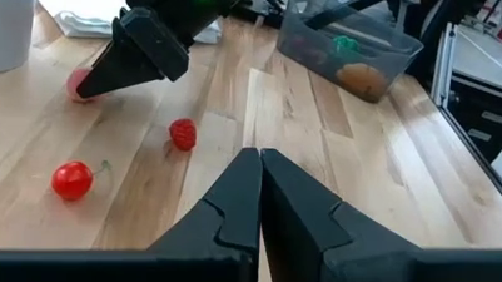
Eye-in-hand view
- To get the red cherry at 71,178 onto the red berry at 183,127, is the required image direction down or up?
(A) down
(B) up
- (B)
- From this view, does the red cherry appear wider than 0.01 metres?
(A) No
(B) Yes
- (B)
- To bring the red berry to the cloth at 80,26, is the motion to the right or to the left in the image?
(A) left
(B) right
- (A)
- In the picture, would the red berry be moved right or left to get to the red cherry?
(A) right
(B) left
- (B)
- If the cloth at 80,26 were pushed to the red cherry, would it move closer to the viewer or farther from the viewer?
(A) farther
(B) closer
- (B)
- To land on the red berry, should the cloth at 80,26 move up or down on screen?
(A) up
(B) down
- (B)
